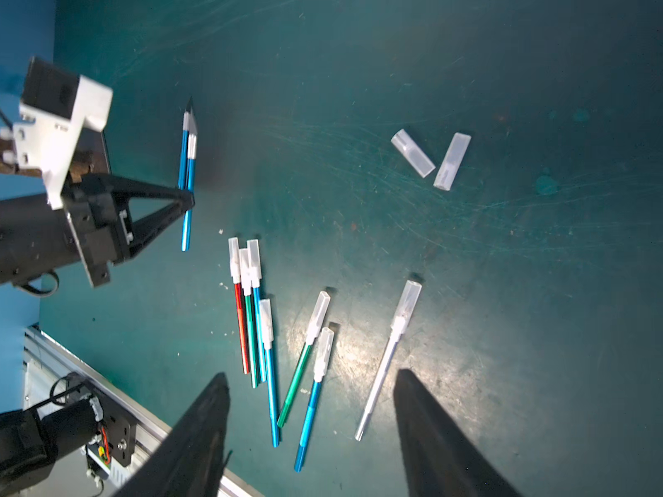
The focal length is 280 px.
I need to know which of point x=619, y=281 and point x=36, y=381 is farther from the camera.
point x=36, y=381
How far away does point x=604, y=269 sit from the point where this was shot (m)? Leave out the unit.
0.197
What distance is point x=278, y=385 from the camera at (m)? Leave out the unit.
0.300
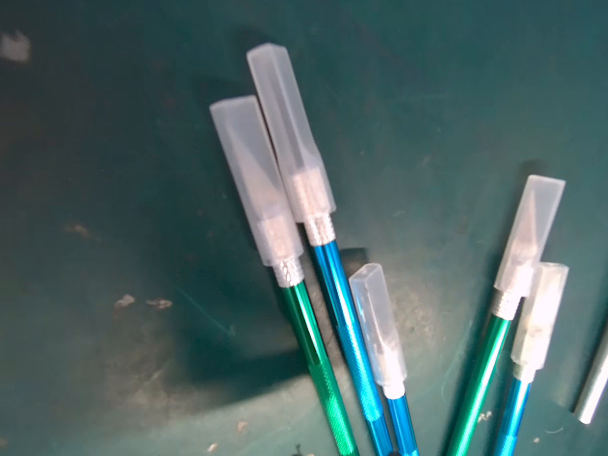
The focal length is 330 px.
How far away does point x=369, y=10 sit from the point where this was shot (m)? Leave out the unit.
0.096
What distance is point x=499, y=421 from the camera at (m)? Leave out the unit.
0.136
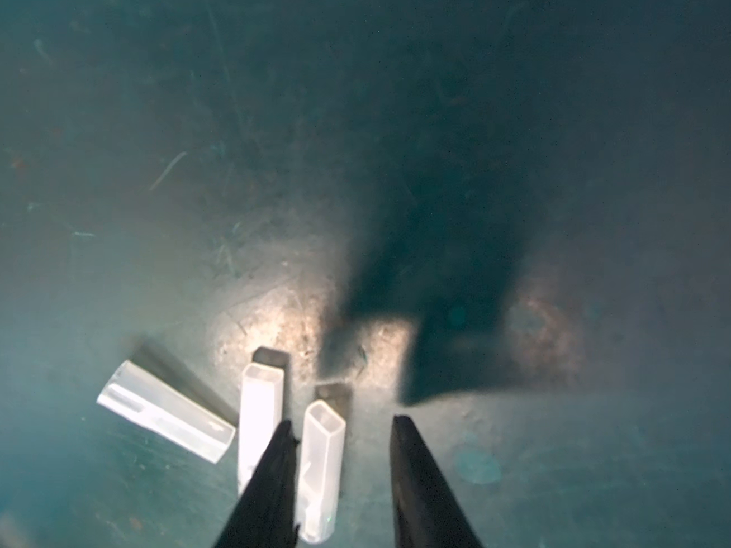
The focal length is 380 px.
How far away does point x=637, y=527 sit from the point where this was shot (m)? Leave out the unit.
0.110
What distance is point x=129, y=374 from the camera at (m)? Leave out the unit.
0.110
